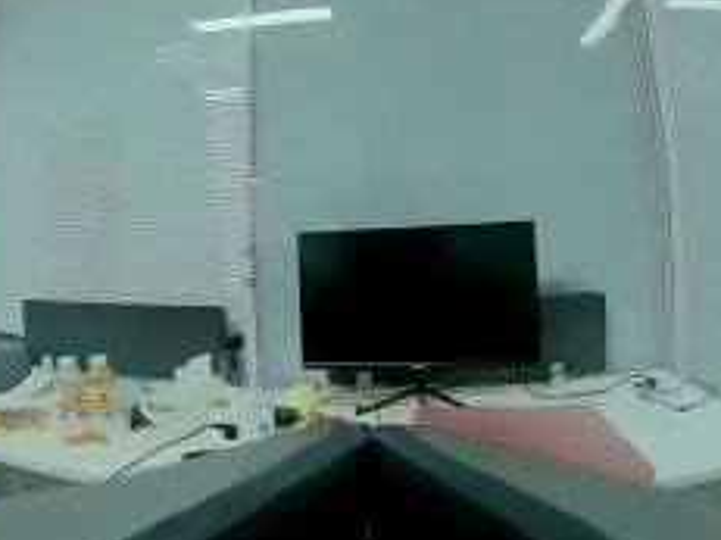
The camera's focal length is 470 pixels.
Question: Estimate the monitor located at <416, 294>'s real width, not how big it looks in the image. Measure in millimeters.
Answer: 351

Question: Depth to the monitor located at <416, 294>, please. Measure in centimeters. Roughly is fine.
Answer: 117

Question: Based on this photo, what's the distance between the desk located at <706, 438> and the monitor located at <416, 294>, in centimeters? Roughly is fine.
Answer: 74

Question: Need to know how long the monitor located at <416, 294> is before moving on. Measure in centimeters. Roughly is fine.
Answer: 61

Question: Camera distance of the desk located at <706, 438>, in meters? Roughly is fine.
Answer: 0.79

